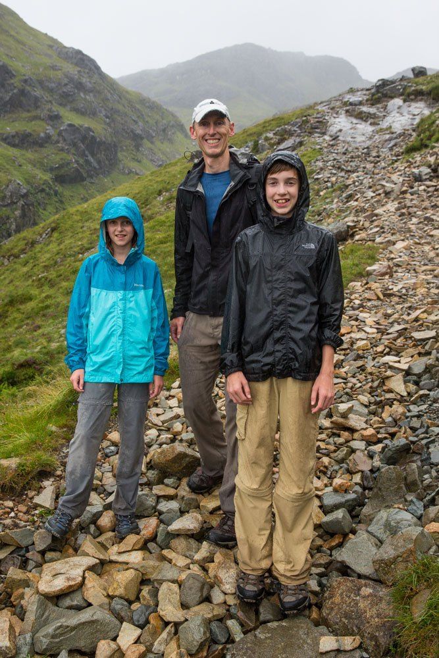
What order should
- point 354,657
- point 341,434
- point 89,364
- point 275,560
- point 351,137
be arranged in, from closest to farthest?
1. point 354,657
2. point 275,560
3. point 89,364
4. point 341,434
5. point 351,137

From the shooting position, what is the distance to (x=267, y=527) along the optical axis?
3.79 m

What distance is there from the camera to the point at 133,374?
182 inches

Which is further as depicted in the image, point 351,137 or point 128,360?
point 351,137

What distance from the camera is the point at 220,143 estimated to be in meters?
4.38

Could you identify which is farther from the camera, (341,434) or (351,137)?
(351,137)

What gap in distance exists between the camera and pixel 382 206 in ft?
52.0

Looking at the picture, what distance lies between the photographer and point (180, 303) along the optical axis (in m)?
5.04

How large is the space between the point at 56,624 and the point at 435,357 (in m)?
6.07

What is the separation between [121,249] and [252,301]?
183 centimetres

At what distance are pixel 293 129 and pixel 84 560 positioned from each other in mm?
36346

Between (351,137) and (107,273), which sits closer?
(107,273)

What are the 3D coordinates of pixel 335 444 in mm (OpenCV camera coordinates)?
(1529, 1524, 6078)

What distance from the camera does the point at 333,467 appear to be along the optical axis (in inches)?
222

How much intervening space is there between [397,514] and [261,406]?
1.88 metres

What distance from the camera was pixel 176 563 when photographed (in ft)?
14.6

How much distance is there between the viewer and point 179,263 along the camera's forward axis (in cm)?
488

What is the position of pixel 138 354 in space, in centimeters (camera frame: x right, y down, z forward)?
(-82, 26, 466)

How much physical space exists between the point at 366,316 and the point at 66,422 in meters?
5.95

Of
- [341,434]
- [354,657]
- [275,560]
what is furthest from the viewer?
[341,434]

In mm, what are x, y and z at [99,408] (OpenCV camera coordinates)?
(-1190, 790, 4551)

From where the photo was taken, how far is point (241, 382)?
3.58 meters

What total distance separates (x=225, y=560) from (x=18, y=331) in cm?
1619
